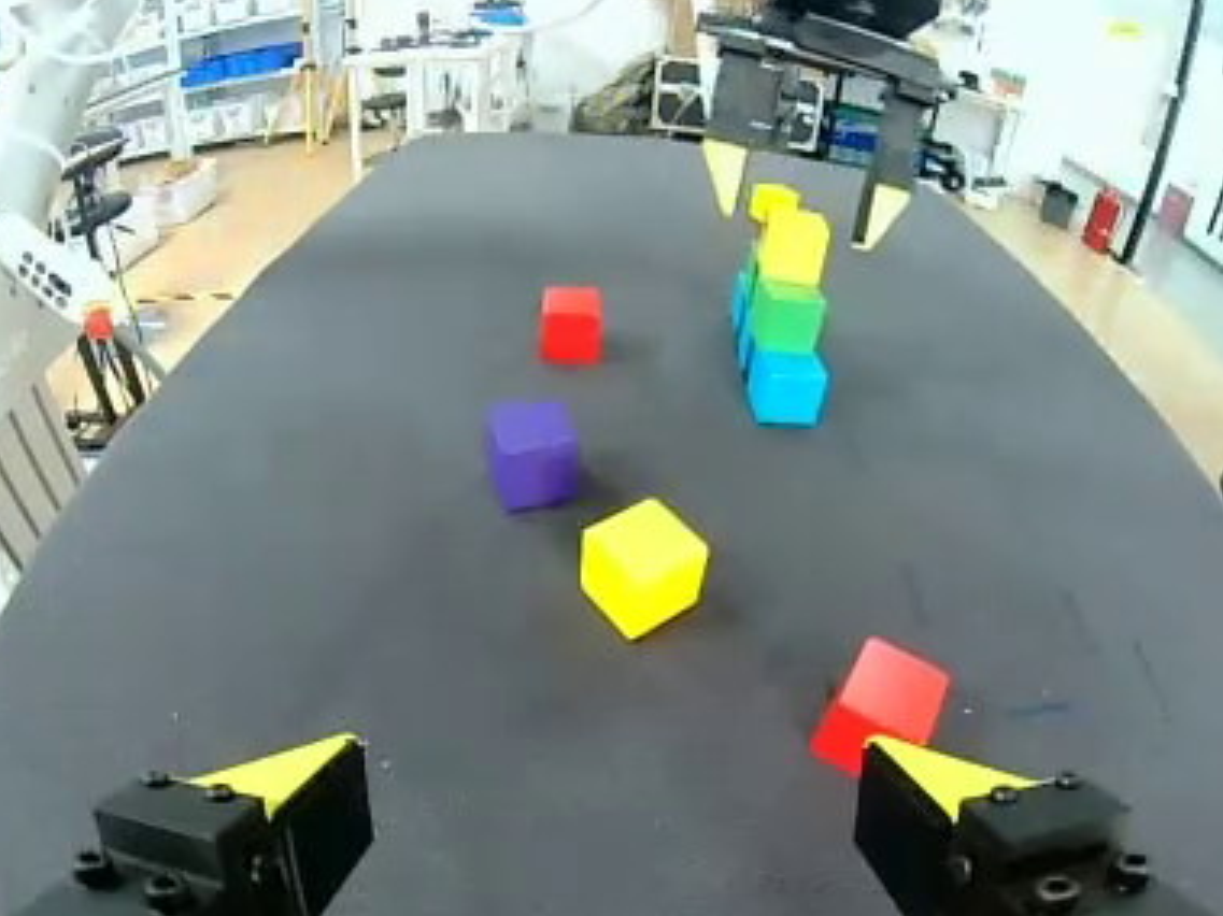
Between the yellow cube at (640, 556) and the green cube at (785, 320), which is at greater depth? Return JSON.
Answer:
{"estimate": "green cube"}
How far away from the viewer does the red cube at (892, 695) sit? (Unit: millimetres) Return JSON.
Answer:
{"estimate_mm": 185}
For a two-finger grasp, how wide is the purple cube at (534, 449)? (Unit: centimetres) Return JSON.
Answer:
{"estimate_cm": 3.4}
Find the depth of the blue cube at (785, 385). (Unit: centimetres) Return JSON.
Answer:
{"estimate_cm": 31.7}
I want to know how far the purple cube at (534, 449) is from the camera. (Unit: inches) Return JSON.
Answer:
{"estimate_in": 10.0}
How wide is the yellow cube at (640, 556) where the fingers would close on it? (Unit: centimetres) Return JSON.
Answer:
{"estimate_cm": 4.0}
